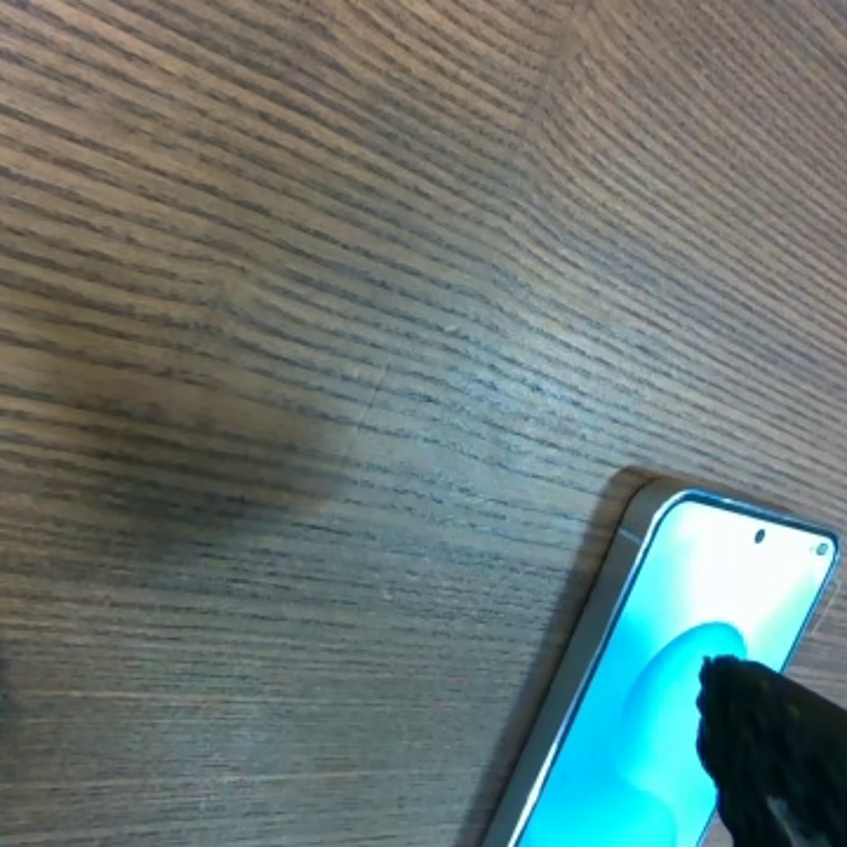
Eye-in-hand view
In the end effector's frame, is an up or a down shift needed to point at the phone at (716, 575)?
The gripper should go down.
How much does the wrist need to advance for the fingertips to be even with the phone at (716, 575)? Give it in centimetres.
Around 5.6 centimetres to go.
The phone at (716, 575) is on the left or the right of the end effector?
Right, judging by the image.
